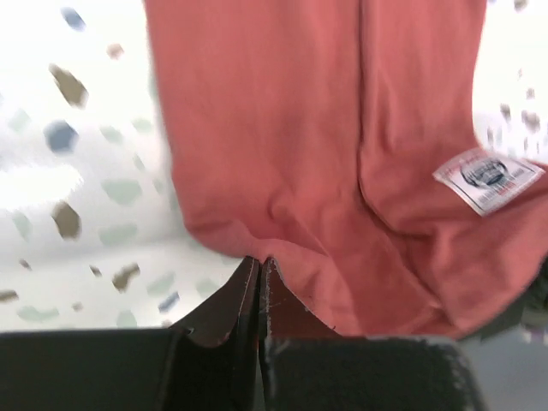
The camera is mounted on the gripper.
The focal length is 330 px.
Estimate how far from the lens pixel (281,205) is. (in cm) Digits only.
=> 21.7
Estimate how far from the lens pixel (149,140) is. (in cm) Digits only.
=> 18.5
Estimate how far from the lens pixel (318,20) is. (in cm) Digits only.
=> 19.9
